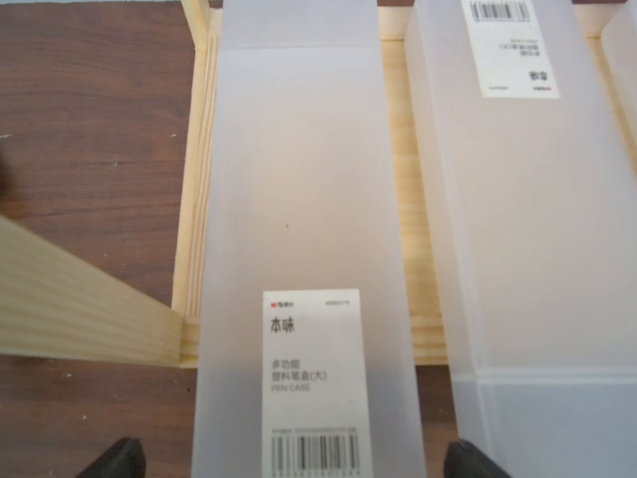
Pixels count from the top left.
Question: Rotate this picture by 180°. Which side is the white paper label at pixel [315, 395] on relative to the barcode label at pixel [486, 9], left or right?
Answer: Right

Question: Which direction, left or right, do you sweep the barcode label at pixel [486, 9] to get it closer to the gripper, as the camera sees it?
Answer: Left

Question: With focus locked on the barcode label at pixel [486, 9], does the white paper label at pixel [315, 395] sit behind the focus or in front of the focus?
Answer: In front of the focus

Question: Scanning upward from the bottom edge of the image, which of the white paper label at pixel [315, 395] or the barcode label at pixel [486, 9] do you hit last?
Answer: The barcode label

